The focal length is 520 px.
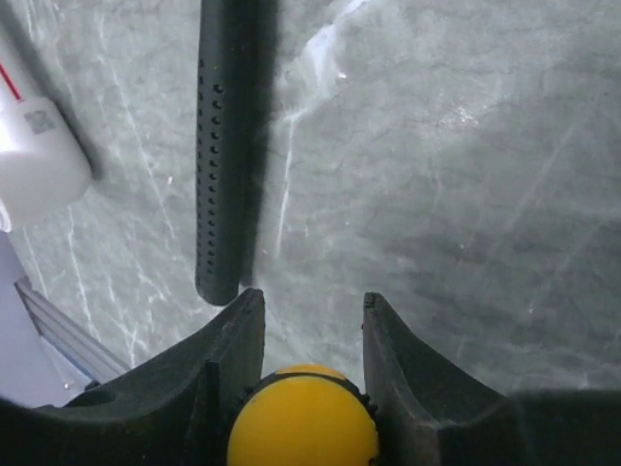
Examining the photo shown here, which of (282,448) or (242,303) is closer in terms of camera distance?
(282,448)

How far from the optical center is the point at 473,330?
0.474ft

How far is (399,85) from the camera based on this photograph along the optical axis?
12.3 centimetres

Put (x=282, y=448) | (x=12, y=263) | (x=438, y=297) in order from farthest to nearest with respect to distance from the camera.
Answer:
(x=12, y=263) > (x=438, y=297) > (x=282, y=448)

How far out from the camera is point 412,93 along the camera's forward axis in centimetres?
12.2

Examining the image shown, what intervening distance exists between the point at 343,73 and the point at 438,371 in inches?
3.17

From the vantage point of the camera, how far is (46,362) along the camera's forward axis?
583 millimetres

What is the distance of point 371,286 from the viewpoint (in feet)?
0.544

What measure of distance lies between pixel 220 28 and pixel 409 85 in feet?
0.169

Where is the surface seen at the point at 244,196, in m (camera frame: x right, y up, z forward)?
(-0.022, 0.013, 0.179)

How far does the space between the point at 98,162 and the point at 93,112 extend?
0.100 ft

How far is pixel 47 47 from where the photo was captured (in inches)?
9.47

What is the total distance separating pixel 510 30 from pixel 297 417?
8.2 cm

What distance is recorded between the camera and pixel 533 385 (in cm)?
13.9

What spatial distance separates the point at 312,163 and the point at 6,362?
52.4 centimetres

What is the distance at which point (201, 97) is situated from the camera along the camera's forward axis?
0.503 feet

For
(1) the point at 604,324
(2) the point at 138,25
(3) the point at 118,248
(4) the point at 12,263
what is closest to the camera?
(1) the point at 604,324

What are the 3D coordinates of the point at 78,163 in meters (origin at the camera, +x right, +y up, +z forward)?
(-0.112, 0.034, 0.259)

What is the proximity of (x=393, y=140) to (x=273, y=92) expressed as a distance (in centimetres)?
4.3

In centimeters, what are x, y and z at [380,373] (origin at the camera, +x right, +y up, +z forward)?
(1.1, -2.3, 8.5)

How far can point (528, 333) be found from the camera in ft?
0.432

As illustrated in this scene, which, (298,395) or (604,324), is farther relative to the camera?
(604,324)

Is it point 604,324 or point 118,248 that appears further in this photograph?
point 118,248
